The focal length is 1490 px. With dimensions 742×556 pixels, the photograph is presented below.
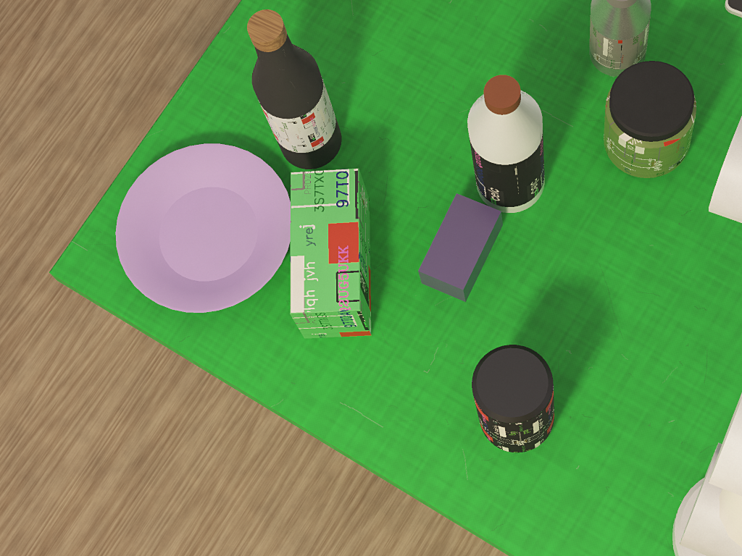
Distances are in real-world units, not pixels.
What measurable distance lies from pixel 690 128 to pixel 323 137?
331 mm

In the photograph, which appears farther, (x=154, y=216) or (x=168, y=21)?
(x=168, y=21)

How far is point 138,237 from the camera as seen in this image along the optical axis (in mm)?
1407

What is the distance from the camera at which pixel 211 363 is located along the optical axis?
1.37m

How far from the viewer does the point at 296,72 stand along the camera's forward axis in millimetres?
1268

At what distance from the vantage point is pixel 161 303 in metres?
1.37

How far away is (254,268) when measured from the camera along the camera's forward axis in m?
1.39

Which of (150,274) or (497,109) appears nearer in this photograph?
(497,109)

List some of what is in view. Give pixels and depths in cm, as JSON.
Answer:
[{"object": "jar", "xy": [649, 119], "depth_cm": 129.3}, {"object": "bottle", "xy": [507, 145], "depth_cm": 124.9}]

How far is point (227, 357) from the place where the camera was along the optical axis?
1.37 m

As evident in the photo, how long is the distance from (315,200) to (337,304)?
10.0cm

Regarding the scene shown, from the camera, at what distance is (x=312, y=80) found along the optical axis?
4.227 ft

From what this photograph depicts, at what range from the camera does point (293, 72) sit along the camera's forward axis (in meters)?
1.27

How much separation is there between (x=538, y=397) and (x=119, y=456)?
3.343 feet

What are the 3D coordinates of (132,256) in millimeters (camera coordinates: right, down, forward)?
(-224, -20, 1396)

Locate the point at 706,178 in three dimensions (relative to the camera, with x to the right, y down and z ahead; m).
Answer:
(0.308, -0.092, 1.370)

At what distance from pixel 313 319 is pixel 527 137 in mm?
247

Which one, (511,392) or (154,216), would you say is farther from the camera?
(154,216)
